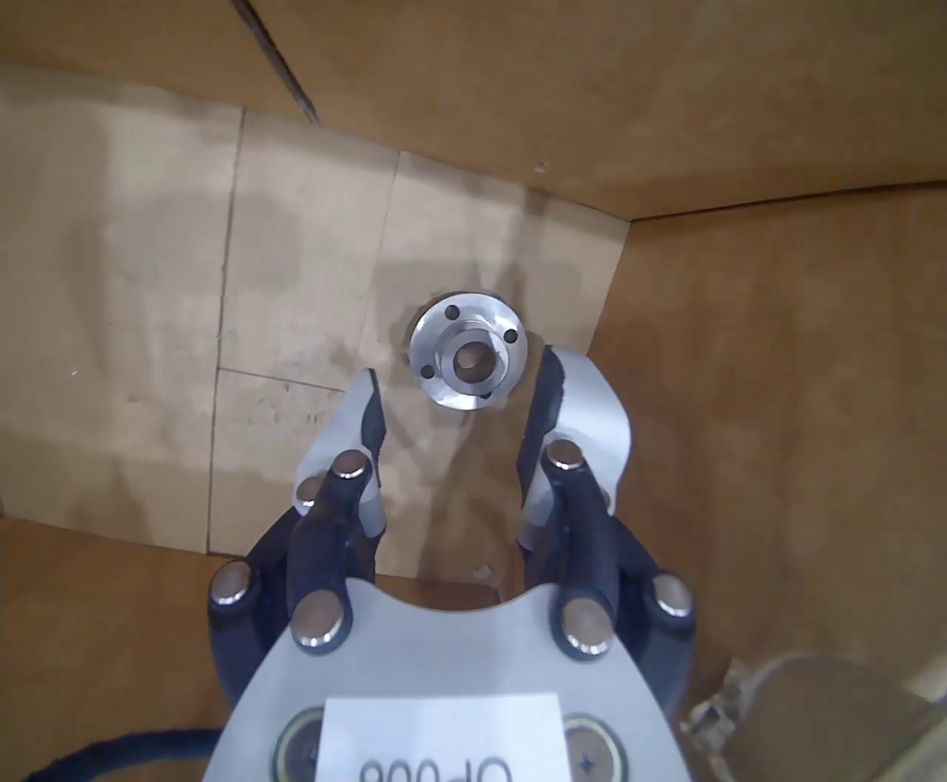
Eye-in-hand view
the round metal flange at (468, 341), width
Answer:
53 mm
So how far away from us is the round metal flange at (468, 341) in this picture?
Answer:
153 mm
